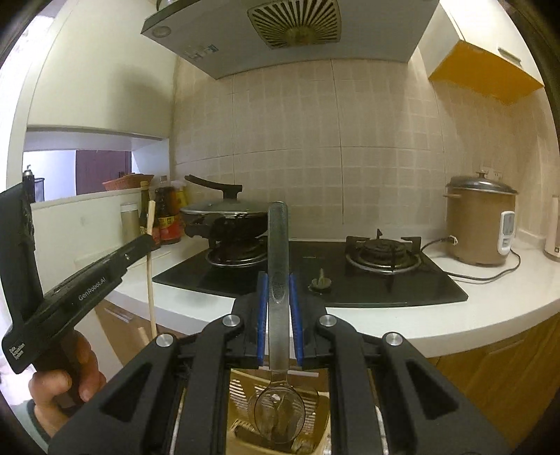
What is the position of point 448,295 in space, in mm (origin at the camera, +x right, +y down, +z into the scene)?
(328, 132, 307)

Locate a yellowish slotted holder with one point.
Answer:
[315, 396]

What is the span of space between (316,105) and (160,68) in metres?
0.81

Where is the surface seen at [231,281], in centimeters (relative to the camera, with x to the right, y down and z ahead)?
(-10.7, 12.2, 47.1)

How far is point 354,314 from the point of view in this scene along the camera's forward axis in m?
0.32

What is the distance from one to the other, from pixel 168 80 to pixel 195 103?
0.775ft

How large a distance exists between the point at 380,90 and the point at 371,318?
32.12 inches

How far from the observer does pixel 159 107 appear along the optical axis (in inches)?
32.00

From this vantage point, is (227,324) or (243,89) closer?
(227,324)

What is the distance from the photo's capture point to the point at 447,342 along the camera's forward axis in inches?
8.69

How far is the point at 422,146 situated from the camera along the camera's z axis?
0.66 metres

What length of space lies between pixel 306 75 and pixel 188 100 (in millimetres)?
584

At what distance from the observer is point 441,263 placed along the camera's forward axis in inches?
18.27

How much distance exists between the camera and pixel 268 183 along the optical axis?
86.2cm

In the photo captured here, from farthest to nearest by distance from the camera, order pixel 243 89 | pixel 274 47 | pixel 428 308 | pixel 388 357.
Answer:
pixel 243 89, pixel 274 47, pixel 428 308, pixel 388 357

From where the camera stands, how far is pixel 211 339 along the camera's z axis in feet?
0.23

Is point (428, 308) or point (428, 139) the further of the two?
point (428, 139)

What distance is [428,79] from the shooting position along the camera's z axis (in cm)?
57.8
